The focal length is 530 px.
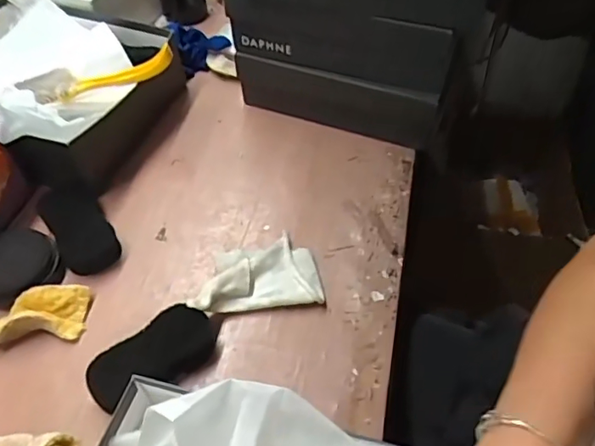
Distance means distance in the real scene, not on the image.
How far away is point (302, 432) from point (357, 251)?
0.862 ft

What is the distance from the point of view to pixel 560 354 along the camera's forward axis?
34.4 cm

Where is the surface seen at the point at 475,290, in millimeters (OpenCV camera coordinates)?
(405, 153, 1171)

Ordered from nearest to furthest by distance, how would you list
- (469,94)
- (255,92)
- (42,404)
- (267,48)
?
1. (42,404)
2. (267,48)
3. (255,92)
4. (469,94)

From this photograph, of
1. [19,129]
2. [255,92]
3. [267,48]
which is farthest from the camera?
[255,92]

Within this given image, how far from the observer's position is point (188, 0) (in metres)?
0.924

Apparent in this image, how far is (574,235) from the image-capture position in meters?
1.010

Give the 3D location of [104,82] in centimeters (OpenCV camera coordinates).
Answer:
(-24.6, -18.0, 69.6)

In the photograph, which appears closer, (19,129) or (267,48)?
(19,129)

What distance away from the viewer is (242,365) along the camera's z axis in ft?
1.837

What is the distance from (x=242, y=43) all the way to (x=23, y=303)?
0.418 m

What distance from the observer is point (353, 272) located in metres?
0.624

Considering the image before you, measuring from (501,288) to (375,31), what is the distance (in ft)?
2.443

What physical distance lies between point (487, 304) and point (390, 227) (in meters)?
0.630

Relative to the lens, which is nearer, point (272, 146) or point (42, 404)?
point (42, 404)

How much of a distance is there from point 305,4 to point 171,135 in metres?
0.259

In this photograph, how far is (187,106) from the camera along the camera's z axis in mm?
782

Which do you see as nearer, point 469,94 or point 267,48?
point 267,48

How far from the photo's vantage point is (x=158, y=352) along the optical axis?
1.840ft

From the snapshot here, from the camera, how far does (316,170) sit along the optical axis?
28.38 inches

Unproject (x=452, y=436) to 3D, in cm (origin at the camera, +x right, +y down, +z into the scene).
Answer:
(14.7, 20.2, 49.0)

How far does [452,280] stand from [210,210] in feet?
2.267

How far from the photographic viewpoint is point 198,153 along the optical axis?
0.747 metres
